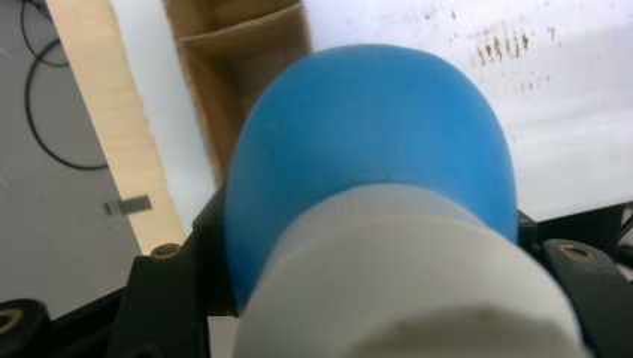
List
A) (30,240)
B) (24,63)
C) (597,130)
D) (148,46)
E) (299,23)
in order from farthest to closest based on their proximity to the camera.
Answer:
(30,240), (24,63), (597,130), (148,46), (299,23)

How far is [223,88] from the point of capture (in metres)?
0.326

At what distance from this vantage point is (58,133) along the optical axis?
0.955 m

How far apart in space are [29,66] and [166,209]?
0.862 metres

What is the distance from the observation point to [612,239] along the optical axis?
0.449 m

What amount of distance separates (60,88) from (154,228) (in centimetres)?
78.4

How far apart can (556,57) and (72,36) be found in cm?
59.8

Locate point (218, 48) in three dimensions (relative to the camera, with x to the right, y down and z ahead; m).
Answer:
(-0.084, -0.114, 0.281)

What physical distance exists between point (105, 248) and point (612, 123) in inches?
49.56

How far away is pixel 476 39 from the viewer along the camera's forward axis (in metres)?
0.392

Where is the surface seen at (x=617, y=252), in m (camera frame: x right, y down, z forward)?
(0.428, 0.105, 0.454)

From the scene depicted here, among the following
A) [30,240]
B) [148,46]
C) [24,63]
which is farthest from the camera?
[30,240]

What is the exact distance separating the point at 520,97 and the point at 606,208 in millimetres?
202

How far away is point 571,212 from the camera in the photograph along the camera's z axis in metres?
0.437

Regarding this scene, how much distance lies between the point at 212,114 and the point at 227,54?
80 millimetres

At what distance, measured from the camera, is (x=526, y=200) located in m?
0.433

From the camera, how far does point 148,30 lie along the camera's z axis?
38.6 cm

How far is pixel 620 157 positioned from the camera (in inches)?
16.63

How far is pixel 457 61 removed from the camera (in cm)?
39.7

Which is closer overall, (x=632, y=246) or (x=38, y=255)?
(x=632, y=246)

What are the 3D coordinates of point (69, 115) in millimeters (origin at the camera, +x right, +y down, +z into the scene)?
(-725, -186, 945)

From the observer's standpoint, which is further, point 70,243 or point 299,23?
point 70,243

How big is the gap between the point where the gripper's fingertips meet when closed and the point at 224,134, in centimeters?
20.9

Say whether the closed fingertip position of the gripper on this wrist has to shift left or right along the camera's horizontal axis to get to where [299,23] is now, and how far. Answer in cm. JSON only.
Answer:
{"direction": "left", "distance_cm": 2.3}

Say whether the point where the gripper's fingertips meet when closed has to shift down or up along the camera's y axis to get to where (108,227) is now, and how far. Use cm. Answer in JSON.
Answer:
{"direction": "down", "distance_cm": 14.8}

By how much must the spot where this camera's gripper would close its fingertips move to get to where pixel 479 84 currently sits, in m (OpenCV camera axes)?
(0.196, -0.125, 0.290)

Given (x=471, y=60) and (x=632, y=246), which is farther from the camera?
(x=632, y=246)
